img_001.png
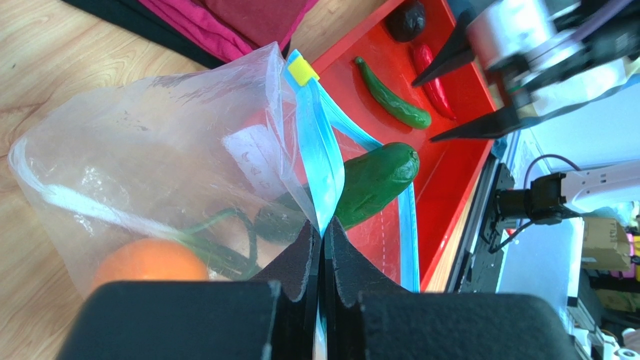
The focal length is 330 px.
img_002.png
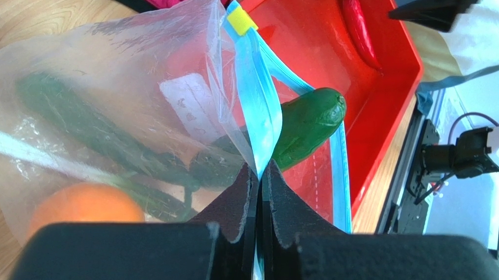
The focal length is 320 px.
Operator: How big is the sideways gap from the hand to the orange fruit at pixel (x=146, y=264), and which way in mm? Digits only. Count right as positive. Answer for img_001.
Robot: -126
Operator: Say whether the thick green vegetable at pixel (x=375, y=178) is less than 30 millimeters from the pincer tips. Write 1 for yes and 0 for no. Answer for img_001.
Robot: 0
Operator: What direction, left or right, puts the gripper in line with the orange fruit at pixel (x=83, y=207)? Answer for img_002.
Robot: left
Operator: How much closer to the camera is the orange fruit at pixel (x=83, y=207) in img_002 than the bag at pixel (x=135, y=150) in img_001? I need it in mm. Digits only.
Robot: 45
